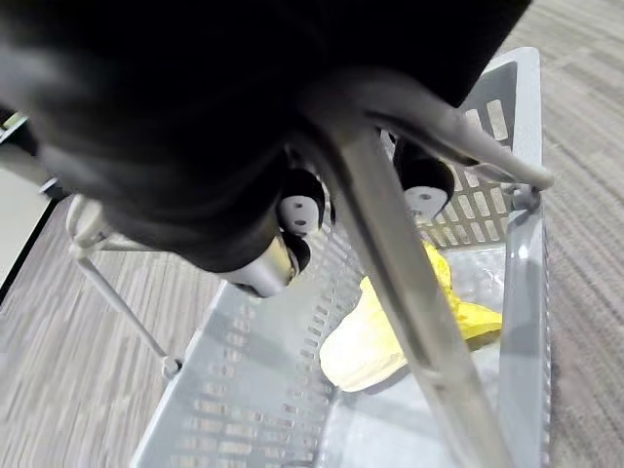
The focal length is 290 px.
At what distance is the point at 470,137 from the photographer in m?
0.083

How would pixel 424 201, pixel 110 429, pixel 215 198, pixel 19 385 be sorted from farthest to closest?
pixel 19 385
pixel 110 429
pixel 424 201
pixel 215 198

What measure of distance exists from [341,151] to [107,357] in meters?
1.249

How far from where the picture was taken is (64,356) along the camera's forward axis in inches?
44.99

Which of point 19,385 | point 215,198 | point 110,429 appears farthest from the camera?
point 19,385

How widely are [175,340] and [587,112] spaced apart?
1.211 meters

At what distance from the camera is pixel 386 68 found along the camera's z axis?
0.062 meters

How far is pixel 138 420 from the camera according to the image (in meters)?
0.819

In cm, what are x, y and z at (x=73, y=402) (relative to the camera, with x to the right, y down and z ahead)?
(-76.6, 52.0, 97.6)

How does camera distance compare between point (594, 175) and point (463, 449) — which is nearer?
point (463, 449)

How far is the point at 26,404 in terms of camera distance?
1.085 m

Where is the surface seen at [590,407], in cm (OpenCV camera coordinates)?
(38.5, 21.7, 39.0)

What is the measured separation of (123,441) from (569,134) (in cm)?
135.6

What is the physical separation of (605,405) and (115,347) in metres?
1.255

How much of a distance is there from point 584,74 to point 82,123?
3.627 feet

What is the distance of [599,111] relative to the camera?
0.661m

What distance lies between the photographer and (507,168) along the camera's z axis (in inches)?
4.27

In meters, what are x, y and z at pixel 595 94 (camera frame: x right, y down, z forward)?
(0.695, -0.363, 0.691)

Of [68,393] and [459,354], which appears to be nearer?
[459,354]

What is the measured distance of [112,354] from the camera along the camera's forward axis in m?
1.021

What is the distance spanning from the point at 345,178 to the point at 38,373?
161.2 centimetres

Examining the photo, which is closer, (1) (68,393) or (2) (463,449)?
(2) (463,449)

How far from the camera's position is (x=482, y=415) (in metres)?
0.081
